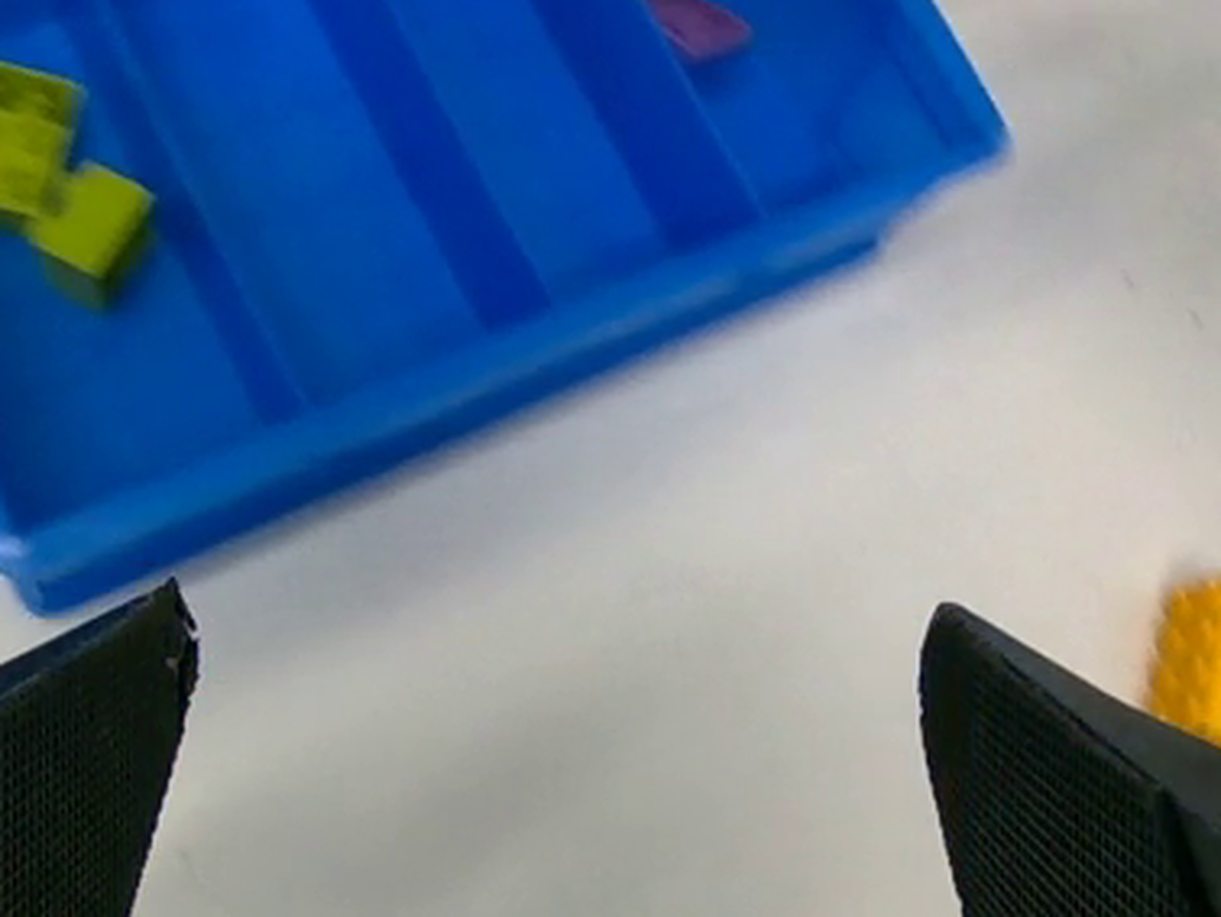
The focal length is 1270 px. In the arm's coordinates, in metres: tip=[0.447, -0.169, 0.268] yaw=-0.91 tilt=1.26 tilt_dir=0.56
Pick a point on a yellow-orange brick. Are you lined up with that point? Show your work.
Yellow-orange brick: at (1209, 639)
Going straight down, the gripper lands at: (316, 813)
Error right in the picture ≈ 0.318 m
Error up in the picture ≈ 0.073 m
Picture right, in the arm's axes = (cos(yaw), sin(yaw)) = (cos(-0.91), sin(-0.91)) = (0.614, -0.790)
Picture up, in the arm's axes = (-sin(yaw), cos(yaw)) = (0.790, 0.614)
Move = error right × picture right + error up × picture up = 0.318 × (0.614, -0.790) + 0.073 × (0.790, 0.614) = (0.253, -0.206) m
Goal = tip + move = (0.447, -0.169) + (0.253, -0.206) = (0.700, -0.375) m
Distance to move = √(0.253² + (-0.206)²) = 0.326 m
Lined up (within 0.02 m)? 0.326 ≥ 0.02, so no
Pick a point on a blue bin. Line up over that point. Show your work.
Blue bin: at (348, 17)
Going straight down, the gripper lands at: (316, 813)
Error right in the picture ≈ -0.018 m, ignoring height (the point only appears right of the landing spot because of the viewpoint)
Error up in the picture ≈ 0.256 m
Picture right, in the arm's axes = (cos(yaw), sin(yaw)) = (cos(-0.91), sin(-0.91)) = (0.614, -0.790)
Picture up, in the arm's axes = (-sin(yaw), cos(yaw)) = (0.790, 0.614)
Move = error right × picture right + error up × picture up = -0.018 × (0.614, -0.790) + 0.256 × (0.790, 0.614) = (0.191, 0.171) m
Goal = tip + move = (0.447, -0.169) + (0.191, 0.171) = (0.638, 0.002) m
Distance to move = √(0.191² + 0.171²) = 0.256 m
Lined up before the move (within 0.02 m)? 0.256 ≥ 0.02, so no
